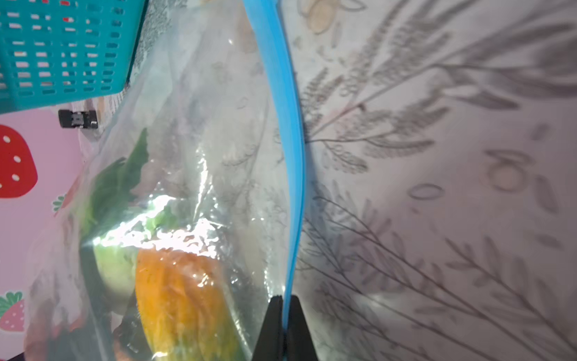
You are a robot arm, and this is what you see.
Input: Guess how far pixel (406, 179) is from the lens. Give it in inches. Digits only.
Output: 2.6
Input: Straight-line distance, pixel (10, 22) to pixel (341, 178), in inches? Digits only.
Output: 8.3
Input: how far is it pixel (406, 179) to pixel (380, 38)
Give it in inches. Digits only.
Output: 1.5
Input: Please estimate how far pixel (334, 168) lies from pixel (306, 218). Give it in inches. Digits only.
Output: 0.9
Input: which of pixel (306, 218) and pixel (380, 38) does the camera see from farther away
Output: pixel (306, 218)
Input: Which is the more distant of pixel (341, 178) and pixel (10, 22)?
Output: pixel (10, 22)
